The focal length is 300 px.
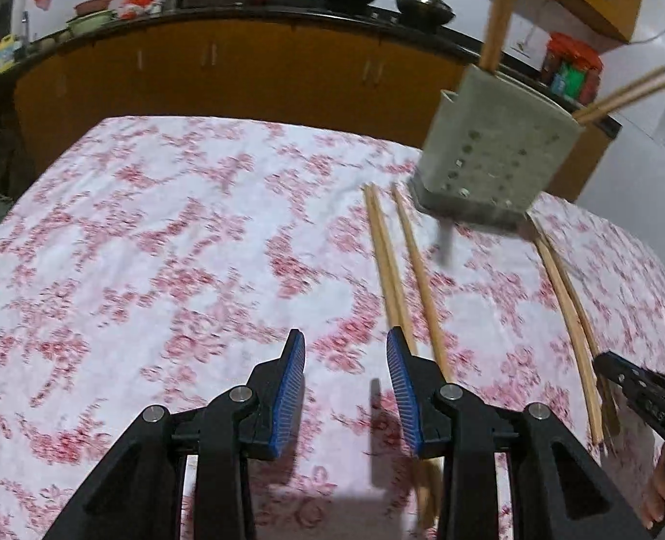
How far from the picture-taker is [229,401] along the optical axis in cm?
7.6

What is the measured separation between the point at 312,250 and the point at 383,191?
109 mm

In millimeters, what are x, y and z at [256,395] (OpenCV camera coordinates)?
(-22, 36, 80)

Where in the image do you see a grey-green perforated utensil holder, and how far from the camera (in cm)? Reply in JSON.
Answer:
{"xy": [495, 151], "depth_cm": 20.9}

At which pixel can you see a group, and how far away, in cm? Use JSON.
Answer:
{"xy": [396, 277], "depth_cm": 20.1}

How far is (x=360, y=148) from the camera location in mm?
324

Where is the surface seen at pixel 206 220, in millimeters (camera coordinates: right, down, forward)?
(-95, -36, 208)

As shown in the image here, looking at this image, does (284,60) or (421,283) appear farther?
(284,60)

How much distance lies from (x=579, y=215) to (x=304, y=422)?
0.522 m

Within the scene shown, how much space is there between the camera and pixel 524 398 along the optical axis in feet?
0.507

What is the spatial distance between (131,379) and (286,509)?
0.101m

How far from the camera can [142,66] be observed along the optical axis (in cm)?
98.7

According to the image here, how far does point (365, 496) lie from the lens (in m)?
0.111

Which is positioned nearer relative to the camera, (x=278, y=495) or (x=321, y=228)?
(x=278, y=495)

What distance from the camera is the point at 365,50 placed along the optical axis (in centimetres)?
101.2

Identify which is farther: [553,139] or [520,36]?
[520,36]

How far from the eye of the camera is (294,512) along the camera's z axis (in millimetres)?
101

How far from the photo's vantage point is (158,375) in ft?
0.428

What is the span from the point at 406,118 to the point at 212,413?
1446 mm
